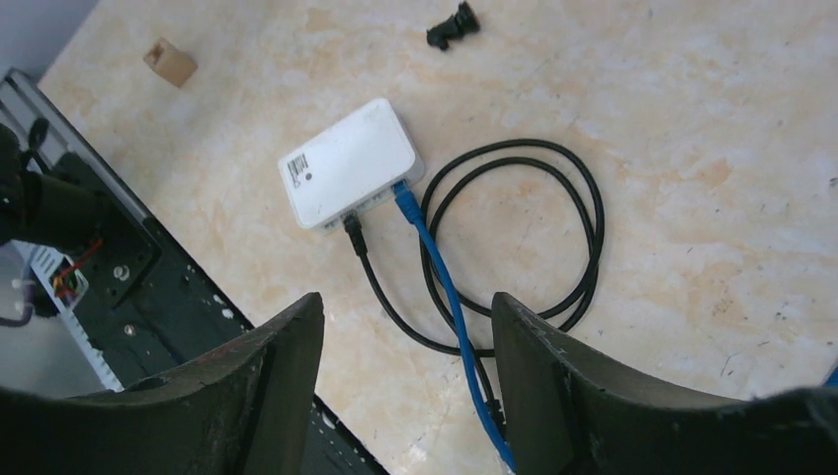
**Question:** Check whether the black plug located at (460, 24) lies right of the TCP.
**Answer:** yes

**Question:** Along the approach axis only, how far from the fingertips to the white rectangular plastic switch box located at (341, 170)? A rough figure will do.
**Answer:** 17 cm

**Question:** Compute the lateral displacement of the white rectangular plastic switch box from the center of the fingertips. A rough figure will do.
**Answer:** 5 cm to the left

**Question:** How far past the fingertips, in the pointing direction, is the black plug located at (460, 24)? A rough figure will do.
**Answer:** 26 cm

